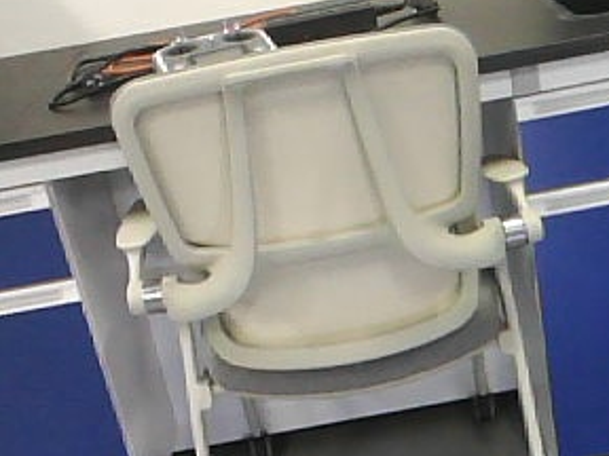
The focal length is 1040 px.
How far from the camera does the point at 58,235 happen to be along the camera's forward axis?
1.481m

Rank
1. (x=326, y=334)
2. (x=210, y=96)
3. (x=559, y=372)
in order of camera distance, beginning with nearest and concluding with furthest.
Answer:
(x=210, y=96), (x=326, y=334), (x=559, y=372)

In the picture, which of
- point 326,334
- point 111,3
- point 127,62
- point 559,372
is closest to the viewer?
point 326,334

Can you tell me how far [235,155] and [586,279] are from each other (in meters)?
0.598

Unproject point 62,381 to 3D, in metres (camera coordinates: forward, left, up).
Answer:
(1.561, 0.353, -0.226)

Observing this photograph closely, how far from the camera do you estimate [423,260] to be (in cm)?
128.5

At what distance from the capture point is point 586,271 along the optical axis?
1512 mm

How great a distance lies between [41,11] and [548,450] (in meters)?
1.249

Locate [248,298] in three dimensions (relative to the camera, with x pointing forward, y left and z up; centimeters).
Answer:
(136.1, 7.2, -9.2)

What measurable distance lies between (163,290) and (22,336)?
0.973 ft

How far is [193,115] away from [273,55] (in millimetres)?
122

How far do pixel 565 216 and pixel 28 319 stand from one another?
78.1 cm

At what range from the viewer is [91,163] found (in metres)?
1.444

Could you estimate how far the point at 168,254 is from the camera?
142.2 cm

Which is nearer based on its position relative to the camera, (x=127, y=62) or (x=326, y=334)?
(x=326, y=334)

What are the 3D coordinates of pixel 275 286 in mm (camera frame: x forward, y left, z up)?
(1343, 36, -75)

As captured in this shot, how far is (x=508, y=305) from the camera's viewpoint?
1497 millimetres

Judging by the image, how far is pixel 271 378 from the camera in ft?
4.633

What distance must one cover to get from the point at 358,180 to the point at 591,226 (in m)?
0.423

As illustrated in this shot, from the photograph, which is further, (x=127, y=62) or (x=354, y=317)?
(x=127, y=62)

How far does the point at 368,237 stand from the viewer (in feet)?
4.202

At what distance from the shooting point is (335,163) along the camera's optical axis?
4.069 ft
